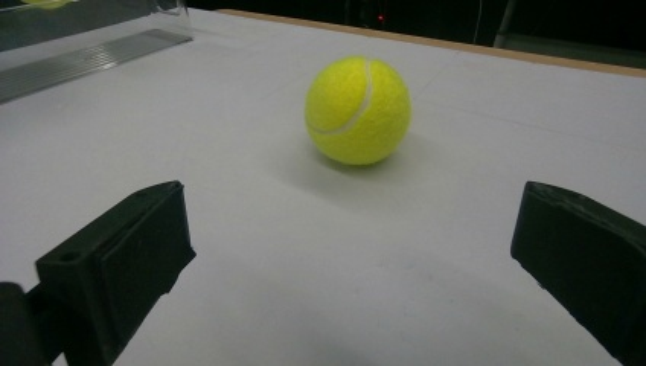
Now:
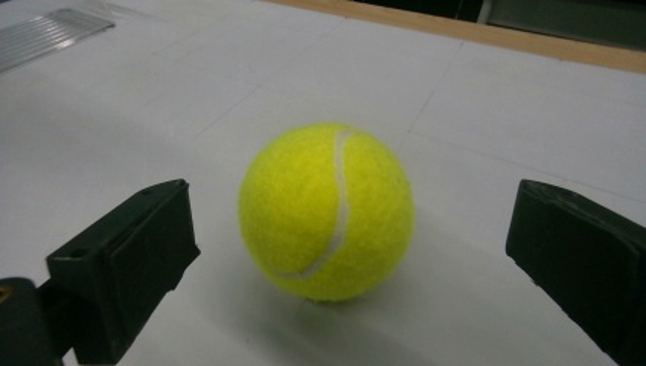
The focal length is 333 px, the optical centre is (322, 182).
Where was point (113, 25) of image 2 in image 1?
[191, 39]
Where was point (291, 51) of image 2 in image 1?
[326, 55]
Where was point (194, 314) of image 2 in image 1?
[268, 179]
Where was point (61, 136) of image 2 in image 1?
[165, 97]
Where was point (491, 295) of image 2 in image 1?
[465, 176]
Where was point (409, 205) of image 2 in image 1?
[407, 97]
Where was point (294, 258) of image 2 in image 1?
[340, 115]
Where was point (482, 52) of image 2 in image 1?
[472, 57]
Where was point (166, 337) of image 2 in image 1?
[252, 188]
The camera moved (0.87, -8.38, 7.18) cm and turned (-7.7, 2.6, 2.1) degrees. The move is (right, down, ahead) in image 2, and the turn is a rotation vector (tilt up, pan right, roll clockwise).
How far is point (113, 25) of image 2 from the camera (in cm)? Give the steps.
Same point in image 1: (191, 39)
Lens distortion: small
Corrected for the turn = (191, 39) rotated by (7.7, -2.6, -2.1) degrees = (157, -15)
Shift in x = 157 - 113 = 44 px
Pixels from centre = 157 - 322 = -165 px
Depth = (focal length * move right - pixels from centre * move ahead) / shift = (333 * 0.87 - (-165) * 7.18) / 44 = (289.71 - (-1184.7)) / 44 = 1474.41 / 44 = 33.5 cm
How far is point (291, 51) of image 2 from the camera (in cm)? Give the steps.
Same point in image 1: (326, 55)
Lens distortion: small
Corrected for the turn = (326, 55) rotated by (7.7, -2.6, -2.1) degrees = (305, 1)
Shift in y = 1 - 51 = -50 px
Pixels from centre = 1 - 182 = -181 px
Depth = (focal length * move down - pixels from centre * move ahead) / shift = (333 * (-8.38) - (-181) * 7.18) / (-50) = (-2790.54 - (-1299.58)) / (-50) = -1490.96 / (-50) = 29.8 cm
